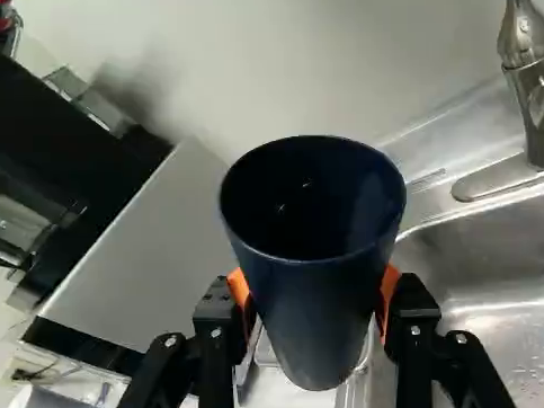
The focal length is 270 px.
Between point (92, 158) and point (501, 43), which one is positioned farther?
point (92, 158)

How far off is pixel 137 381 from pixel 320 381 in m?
0.113

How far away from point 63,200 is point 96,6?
1.076 ft

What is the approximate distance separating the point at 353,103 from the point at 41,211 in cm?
50.2

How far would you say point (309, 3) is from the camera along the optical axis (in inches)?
14.88

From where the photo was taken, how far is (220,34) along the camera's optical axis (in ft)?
1.484

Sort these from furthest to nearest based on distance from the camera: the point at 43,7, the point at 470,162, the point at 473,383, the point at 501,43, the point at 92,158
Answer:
the point at 43,7 > the point at 92,158 > the point at 470,162 > the point at 501,43 > the point at 473,383

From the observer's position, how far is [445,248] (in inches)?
15.97

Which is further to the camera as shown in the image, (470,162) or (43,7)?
(43,7)

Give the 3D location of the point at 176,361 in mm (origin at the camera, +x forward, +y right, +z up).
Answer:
(119, -40, -67)

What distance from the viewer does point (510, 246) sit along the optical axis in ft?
1.169

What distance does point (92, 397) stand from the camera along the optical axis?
84.9 cm

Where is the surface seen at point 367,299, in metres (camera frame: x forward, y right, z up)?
(0.108, 0.040, -0.040)

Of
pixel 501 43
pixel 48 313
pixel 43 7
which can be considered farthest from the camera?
pixel 43 7

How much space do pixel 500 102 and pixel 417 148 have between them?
0.132 metres

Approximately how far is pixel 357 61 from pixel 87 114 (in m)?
0.446

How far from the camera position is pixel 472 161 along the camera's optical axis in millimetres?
402

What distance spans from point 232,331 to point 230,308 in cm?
1.1

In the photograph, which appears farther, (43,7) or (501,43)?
(43,7)

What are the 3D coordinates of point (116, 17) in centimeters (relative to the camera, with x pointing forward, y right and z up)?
(49.2, -25.2, 30.6)

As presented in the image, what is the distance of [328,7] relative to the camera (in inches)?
14.65

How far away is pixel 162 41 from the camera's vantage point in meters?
0.494

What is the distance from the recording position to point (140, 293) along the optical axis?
38.8cm
